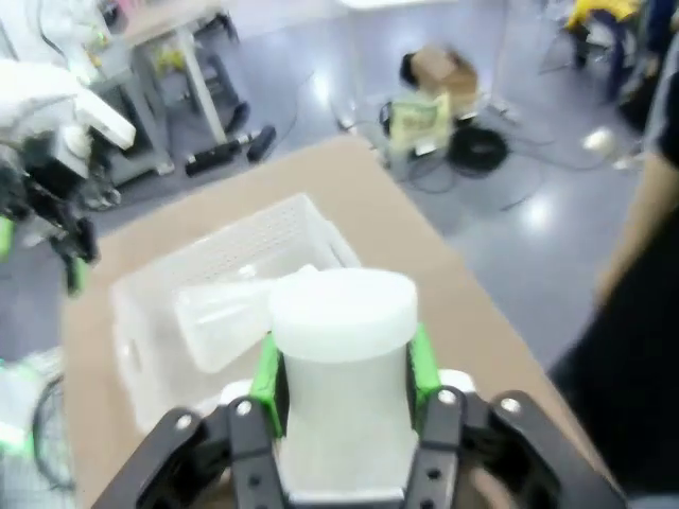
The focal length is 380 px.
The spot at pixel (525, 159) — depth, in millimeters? Estimated at 1918 mm.
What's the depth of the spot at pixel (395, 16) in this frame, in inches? Depth: 130.4 in.
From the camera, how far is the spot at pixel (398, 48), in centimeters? About 280.9 cm from the camera.
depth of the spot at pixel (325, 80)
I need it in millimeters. About 2605 mm from the camera.
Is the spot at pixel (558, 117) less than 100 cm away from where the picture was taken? no
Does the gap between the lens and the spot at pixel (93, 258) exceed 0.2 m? yes
